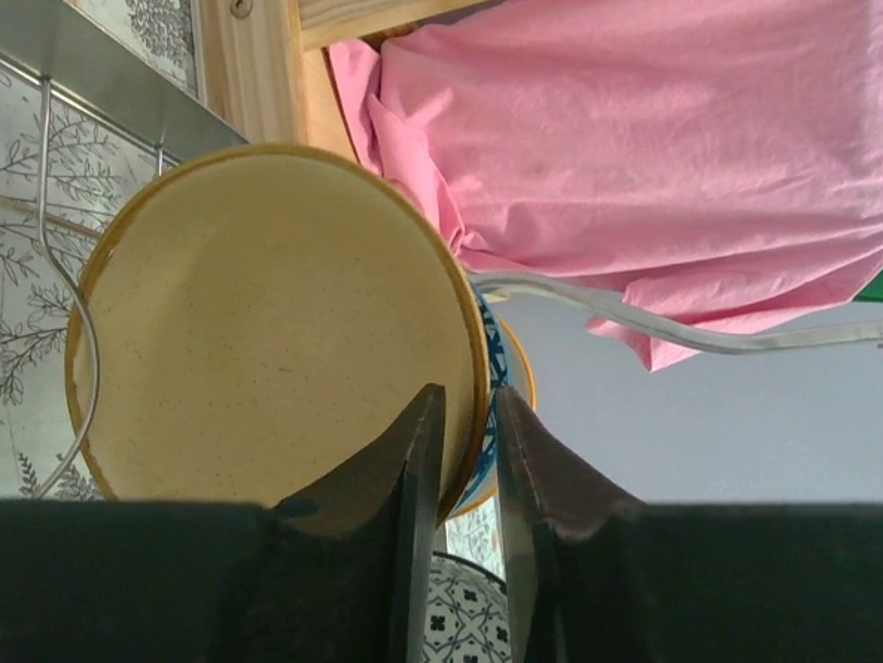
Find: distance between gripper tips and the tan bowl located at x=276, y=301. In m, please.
0.057 m
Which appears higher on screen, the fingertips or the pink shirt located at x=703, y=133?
The pink shirt located at x=703, y=133
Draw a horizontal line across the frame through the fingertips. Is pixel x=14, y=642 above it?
No
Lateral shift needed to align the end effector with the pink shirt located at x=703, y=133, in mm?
Right 194 mm
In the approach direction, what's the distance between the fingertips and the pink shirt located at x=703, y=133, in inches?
13.6 in
